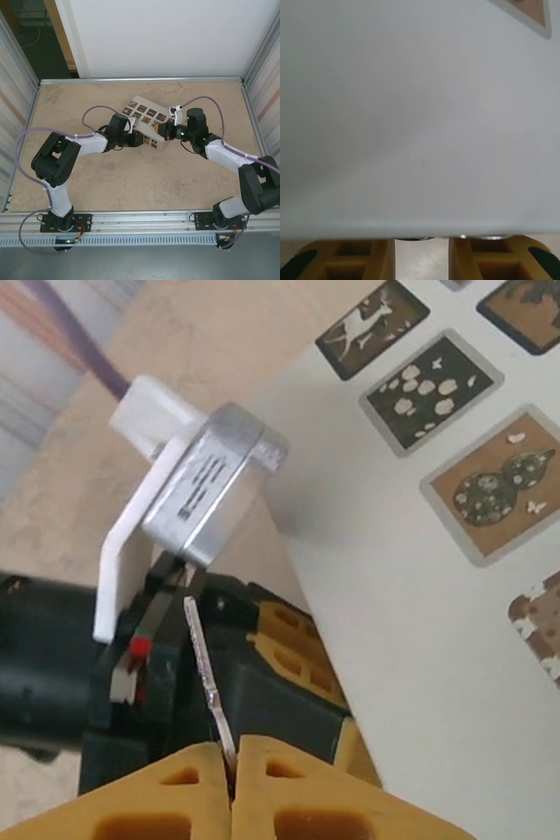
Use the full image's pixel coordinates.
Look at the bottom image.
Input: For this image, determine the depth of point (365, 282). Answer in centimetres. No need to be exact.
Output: The camera is 42 centimetres from point (365, 282).
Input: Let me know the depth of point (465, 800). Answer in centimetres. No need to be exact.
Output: 15 centimetres, roughly.
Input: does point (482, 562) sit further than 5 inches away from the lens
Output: yes
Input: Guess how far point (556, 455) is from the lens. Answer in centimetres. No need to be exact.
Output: 17 centimetres or so.
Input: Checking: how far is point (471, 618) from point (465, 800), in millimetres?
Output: Around 44 millimetres, point to point.
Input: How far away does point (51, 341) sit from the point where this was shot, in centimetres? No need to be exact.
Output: About 69 centimetres from the camera.
